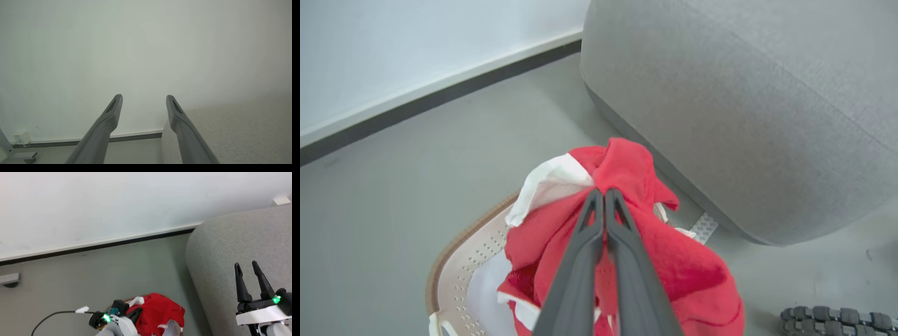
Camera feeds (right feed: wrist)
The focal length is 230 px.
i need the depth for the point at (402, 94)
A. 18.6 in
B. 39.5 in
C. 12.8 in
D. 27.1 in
A
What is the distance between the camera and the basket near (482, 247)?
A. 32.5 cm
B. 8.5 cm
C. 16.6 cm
A
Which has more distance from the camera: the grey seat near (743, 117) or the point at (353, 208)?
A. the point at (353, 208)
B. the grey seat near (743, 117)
A
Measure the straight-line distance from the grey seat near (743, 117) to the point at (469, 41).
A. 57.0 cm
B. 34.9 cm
A
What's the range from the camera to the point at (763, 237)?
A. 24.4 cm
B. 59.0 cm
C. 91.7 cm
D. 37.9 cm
D
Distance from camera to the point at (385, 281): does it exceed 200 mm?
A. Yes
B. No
A
